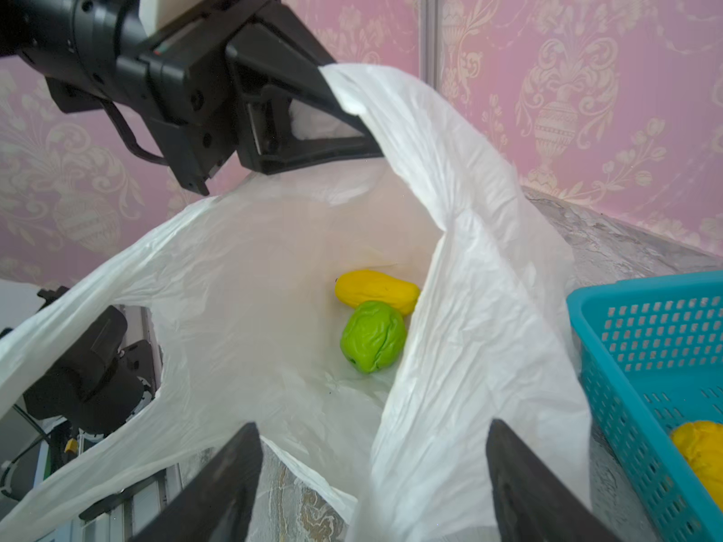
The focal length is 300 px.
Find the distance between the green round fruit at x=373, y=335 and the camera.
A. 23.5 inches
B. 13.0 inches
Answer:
B. 13.0 inches
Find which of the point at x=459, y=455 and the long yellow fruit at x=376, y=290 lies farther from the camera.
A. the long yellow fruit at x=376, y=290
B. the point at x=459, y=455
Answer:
A. the long yellow fruit at x=376, y=290
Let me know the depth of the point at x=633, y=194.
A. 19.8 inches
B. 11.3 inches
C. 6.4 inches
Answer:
A. 19.8 inches
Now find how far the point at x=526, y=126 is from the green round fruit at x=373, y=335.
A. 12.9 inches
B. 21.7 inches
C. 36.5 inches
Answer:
B. 21.7 inches
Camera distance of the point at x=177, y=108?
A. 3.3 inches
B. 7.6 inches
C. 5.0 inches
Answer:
C. 5.0 inches
